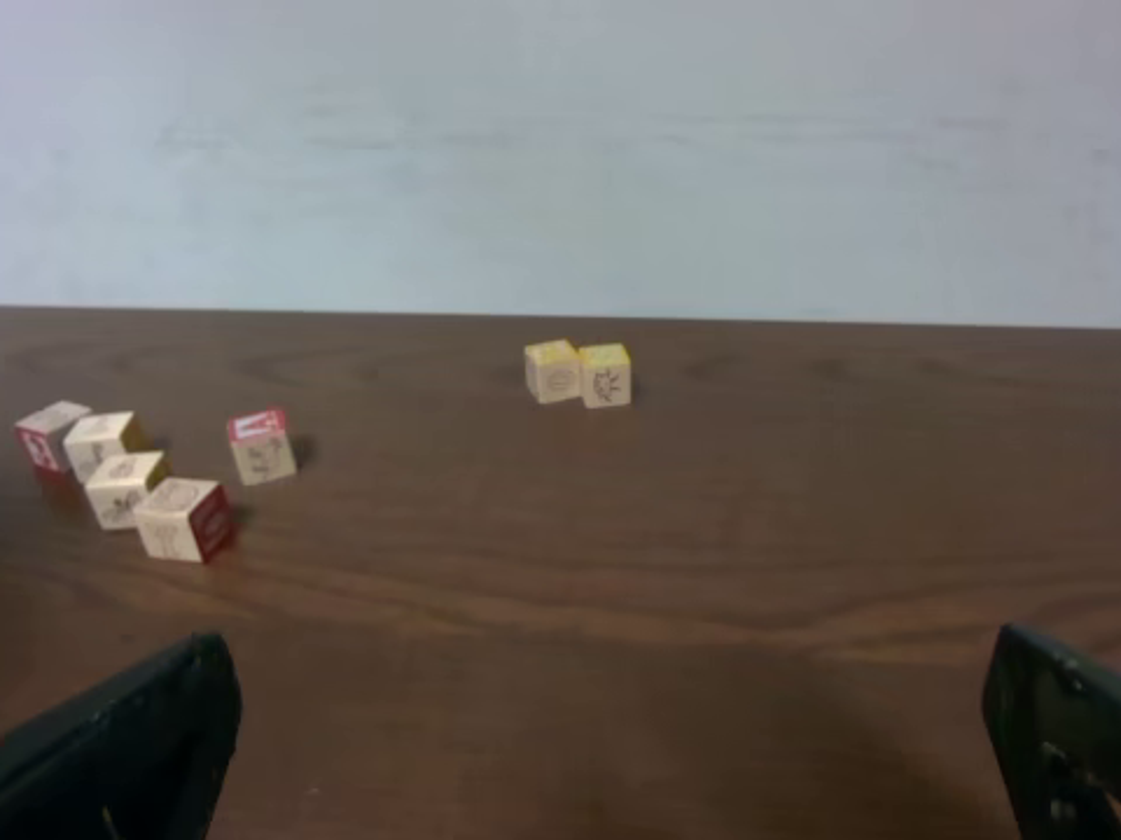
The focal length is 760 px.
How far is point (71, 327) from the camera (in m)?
0.650
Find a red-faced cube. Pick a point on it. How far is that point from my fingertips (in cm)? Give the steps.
Where the fingertips would meet: pixel (593, 694), depth ≈ 9.5 cm
Red-faced cube: pixel (45, 428), depth ≈ 43.7 cm
Forward = object depth − fingertip depth = 43.7 − 9.5 = 34.2 cm
Right of the fingertips ≈ -32.0 cm
Down from the fingertips ≈ -2.8 cm
Straight-line distance = √(forward² + right² + down²) = √(34.2² + (-32.0)² + (-2.8)²) = 46.9 cm
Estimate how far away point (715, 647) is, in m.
0.317
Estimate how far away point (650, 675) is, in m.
0.305
